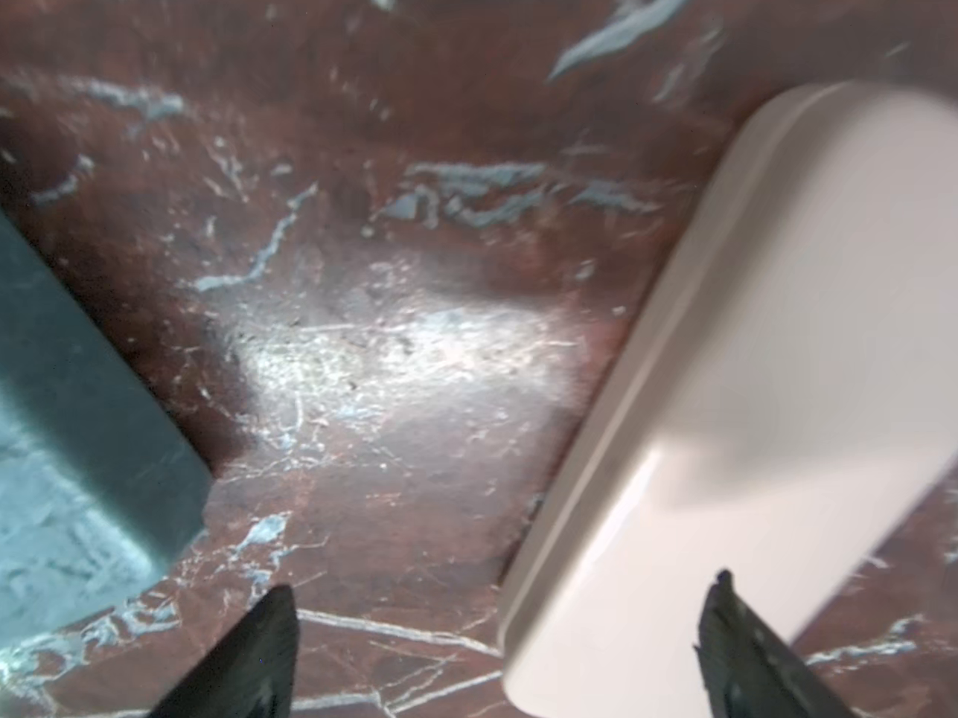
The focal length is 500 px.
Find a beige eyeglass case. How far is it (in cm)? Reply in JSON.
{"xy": [893, 258], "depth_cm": 9.1}
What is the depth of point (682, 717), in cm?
14.4
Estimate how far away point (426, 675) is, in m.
0.180
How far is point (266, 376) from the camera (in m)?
0.127
